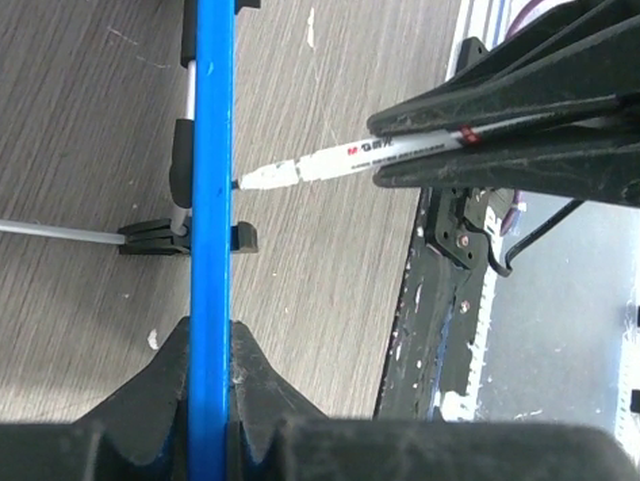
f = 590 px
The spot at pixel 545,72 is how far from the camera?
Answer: 17 cm
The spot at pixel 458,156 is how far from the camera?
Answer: 19 cm
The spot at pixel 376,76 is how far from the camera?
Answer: 45 cm
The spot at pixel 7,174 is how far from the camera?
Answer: 23 cm
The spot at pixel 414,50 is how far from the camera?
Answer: 49 cm
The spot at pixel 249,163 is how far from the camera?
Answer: 34 cm
